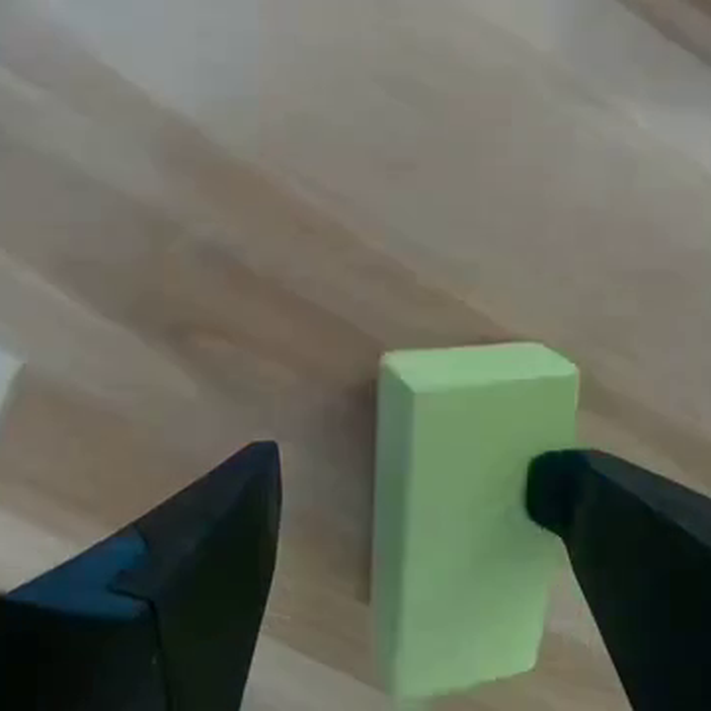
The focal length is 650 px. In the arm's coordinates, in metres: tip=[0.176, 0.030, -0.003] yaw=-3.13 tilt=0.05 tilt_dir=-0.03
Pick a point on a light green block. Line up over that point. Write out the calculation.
Light green block: pixel (473, 516)
Spot straight below the gripper: (431, 467)
Gap right in the image ≈ 0.007 m
Gap up in the image ≈ -0.007 m
Image right, in the arm's axes = (cos(yaw), sin(yaw)) = (cos(-3.13), sin(-3.13)) = (-1.000, -0.012)
Image up, in the arm's axes = (-sin(yaw), cos(yaw)) = (0.012, -1.000)
Move = gap right × image right + gap up × image up = 0.007 × (-1.000, -0.012) + (-0.007) × (0.012, -1.000) = (-0.007, 0.007) m
New position = tip + move = (0.176, 0.030) + (-0.007, 0.007) = (0.169, 0.037) m
Distance to move = √((-0.007)² + 0.007²) = 0.010 m
Lined up before the move (within 0.02 m)? 0.010 < 0.02, so yes
